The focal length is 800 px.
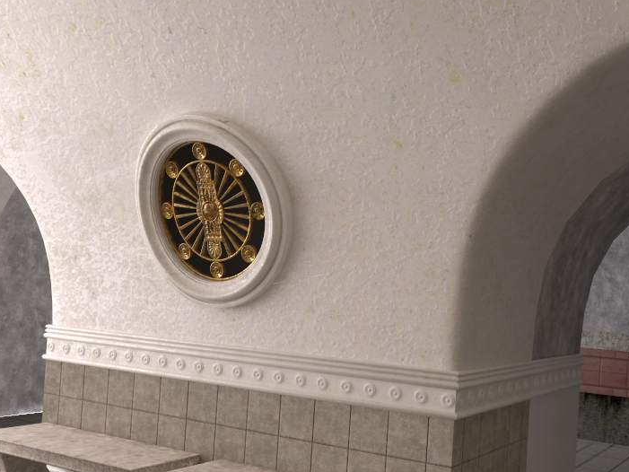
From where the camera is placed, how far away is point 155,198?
5277 millimetres

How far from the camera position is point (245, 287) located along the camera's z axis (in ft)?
16.1

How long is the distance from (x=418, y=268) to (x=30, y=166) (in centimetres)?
315

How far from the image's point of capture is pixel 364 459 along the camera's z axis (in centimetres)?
449

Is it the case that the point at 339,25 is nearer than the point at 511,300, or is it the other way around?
the point at 339,25

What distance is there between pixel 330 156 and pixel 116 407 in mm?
2484

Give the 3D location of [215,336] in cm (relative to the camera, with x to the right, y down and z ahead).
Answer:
(-64, 66, 518)

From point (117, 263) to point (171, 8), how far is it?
1.91 meters

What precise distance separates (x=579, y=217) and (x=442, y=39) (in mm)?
2104

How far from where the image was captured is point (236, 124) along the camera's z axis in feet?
15.6

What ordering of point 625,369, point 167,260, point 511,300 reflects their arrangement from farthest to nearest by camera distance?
1. point 625,369
2. point 167,260
3. point 511,300

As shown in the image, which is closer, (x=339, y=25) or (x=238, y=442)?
(x=339, y=25)

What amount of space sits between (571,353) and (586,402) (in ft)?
20.5

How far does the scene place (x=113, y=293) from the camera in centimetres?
569

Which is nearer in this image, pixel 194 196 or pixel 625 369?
pixel 194 196

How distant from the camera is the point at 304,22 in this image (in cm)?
419

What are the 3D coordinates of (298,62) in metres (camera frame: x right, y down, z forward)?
(-0.08, -0.93, 4.35)

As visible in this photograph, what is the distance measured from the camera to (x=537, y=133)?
12.9 feet

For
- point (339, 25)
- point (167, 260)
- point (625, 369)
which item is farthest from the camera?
point (625, 369)

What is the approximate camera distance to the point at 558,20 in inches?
139

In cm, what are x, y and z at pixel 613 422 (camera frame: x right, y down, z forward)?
(446, 277, 1154)

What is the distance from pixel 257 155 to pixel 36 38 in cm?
172

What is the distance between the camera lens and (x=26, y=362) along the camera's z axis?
9.09m
